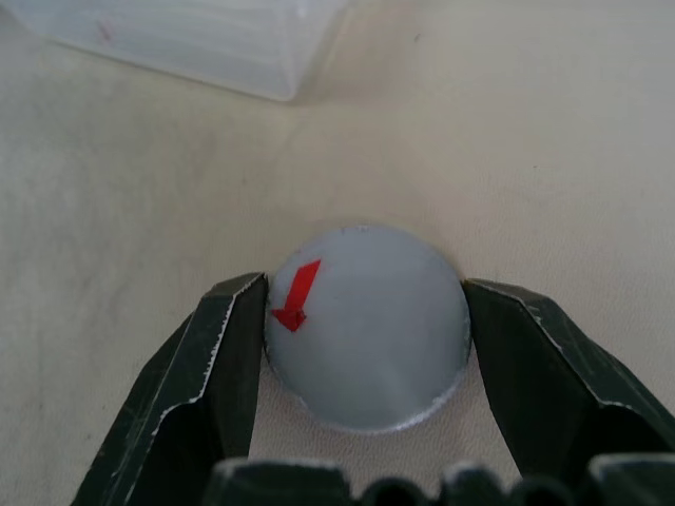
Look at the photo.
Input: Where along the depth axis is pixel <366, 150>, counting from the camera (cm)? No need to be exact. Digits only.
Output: 13
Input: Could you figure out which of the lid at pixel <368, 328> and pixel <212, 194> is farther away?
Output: pixel <212, 194>
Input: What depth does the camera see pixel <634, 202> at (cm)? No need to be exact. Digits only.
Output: 12
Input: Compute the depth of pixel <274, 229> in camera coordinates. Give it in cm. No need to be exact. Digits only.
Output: 12
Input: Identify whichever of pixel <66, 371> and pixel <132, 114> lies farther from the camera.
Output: pixel <132, 114>
